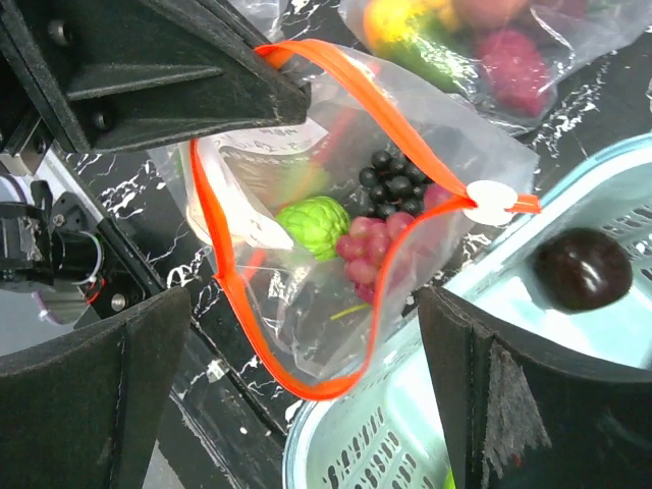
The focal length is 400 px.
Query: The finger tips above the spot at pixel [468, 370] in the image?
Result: Yes.
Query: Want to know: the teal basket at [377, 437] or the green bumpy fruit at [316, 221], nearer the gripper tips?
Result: The green bumpy fruit.
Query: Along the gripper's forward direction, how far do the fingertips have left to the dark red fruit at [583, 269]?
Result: 8.4 cm.
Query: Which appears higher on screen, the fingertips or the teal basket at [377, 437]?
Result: The fingertips.
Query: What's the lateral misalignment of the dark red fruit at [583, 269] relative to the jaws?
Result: Right by 19.3 cm.
